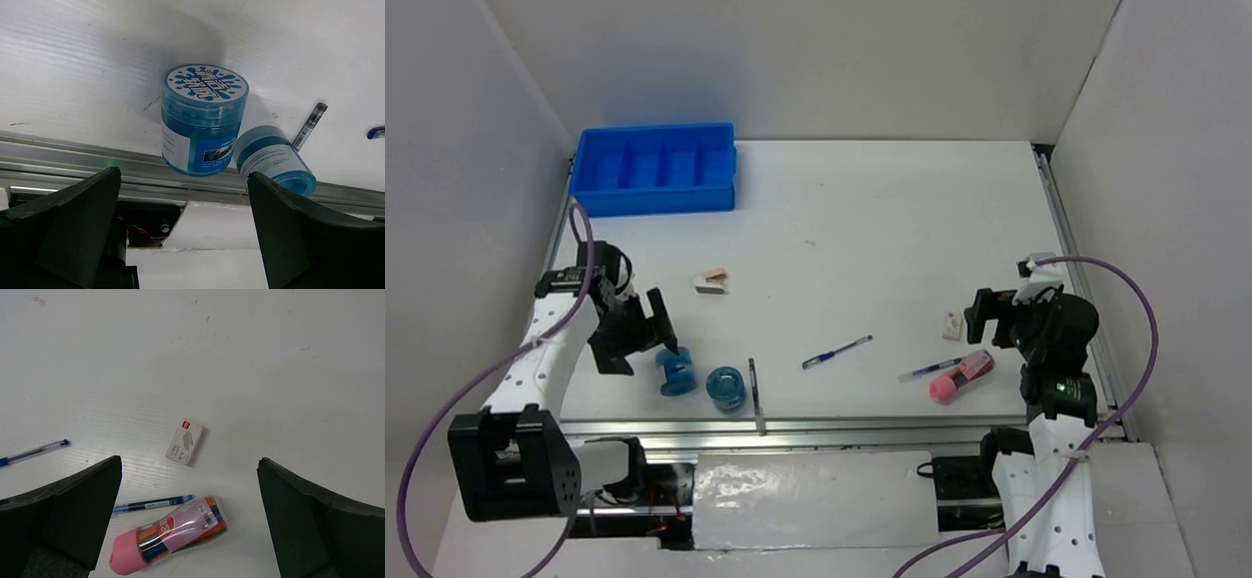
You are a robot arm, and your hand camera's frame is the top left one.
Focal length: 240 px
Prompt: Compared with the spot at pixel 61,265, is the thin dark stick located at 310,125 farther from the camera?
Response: Yes.

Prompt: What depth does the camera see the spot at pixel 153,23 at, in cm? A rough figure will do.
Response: Maybe 17 cm.

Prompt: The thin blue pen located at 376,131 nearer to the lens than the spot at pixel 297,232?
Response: No.

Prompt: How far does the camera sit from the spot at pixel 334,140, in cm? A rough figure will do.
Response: 29 cm from the camera.

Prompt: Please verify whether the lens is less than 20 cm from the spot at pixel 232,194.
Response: No.

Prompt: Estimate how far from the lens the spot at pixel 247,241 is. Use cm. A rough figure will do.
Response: Roughly 44 cm.

